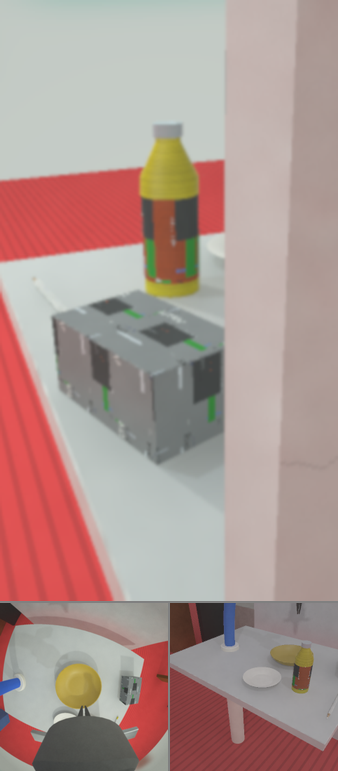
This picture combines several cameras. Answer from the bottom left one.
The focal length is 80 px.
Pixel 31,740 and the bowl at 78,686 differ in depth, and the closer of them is the bowl at 78,686.
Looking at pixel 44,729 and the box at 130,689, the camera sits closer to the box at 130,689.
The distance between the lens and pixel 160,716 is 136.6cm.
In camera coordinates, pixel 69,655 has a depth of 30.5cm.
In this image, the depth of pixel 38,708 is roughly 34.9cm.
